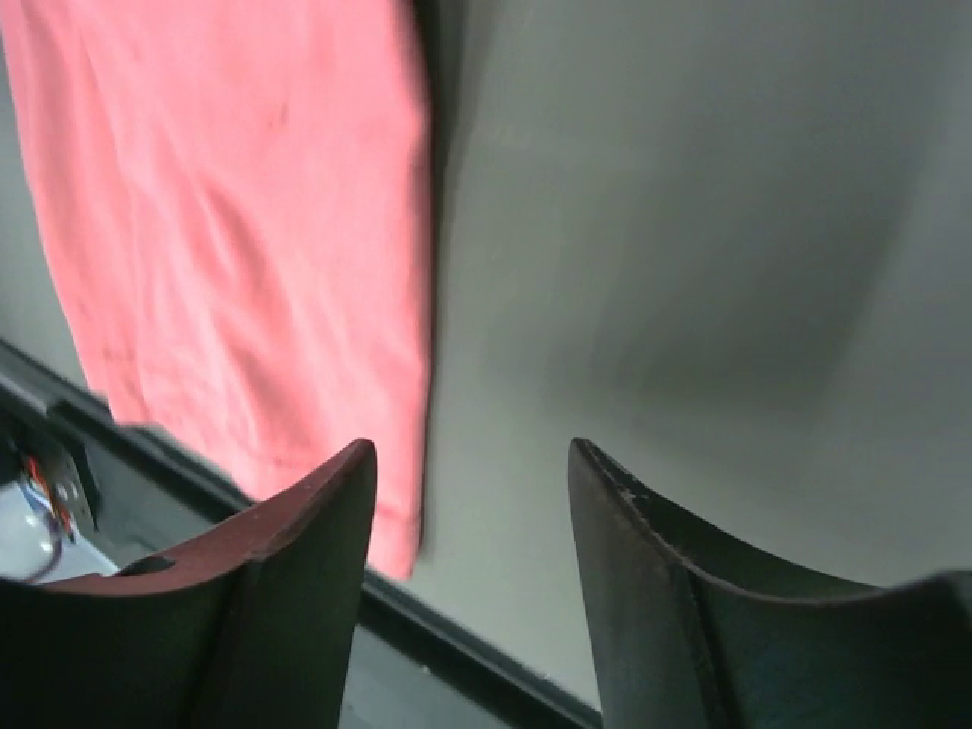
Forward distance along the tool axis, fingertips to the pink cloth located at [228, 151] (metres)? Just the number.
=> 0.102
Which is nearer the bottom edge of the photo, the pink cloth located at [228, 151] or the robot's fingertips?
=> the robot's fingertips
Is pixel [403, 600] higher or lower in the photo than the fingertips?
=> lower
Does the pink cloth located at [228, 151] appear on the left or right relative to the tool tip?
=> left
